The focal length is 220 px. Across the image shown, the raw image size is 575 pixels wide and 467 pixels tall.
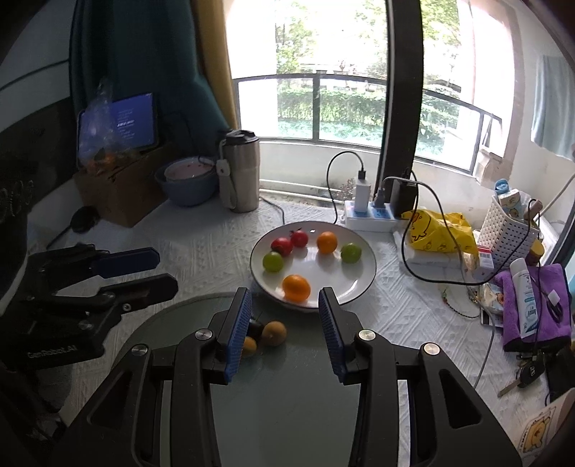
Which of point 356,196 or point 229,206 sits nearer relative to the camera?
point 356,196

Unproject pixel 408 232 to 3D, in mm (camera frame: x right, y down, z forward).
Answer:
(220, -4, 348)

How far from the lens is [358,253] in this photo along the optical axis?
1.028 ft

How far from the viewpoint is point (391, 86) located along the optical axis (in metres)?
0.34

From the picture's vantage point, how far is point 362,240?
1.090ft

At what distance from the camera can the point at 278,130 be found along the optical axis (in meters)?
1.86

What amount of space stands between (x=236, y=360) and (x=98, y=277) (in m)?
0.39

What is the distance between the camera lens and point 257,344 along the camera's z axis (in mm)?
229

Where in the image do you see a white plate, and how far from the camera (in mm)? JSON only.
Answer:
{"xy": [323, 269], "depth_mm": 319}

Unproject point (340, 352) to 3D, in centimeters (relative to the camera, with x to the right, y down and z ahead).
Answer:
(2.1, 4.4, 7.2)

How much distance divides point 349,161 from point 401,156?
141.9cm

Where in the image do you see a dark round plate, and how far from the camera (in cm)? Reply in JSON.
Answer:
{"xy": [288, 395], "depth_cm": 17.9}

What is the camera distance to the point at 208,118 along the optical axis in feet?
1.26

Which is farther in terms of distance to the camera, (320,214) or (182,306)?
(320,214)

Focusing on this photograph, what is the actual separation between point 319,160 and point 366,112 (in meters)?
0.59

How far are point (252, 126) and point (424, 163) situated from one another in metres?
1.59

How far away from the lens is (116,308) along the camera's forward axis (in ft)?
0.31

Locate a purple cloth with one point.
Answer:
(511, 320)

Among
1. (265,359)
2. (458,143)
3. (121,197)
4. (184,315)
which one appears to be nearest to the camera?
(265,359)

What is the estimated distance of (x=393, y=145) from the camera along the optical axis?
1.307ft
